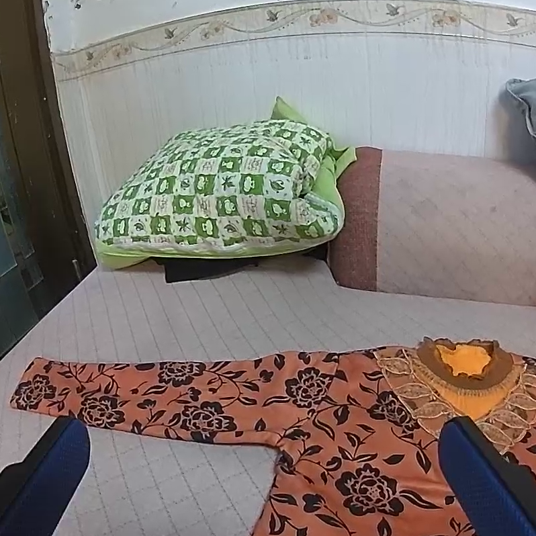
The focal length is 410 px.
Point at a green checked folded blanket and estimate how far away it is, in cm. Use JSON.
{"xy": [223, 189], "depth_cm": 70.1}
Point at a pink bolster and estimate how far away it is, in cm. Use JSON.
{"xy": [451, 222], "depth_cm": 71.9}
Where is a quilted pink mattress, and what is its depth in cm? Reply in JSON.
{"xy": [142, 504], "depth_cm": 40.7}
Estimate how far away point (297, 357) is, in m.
0.59
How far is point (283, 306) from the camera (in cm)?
73.3
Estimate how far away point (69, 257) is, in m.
1.25
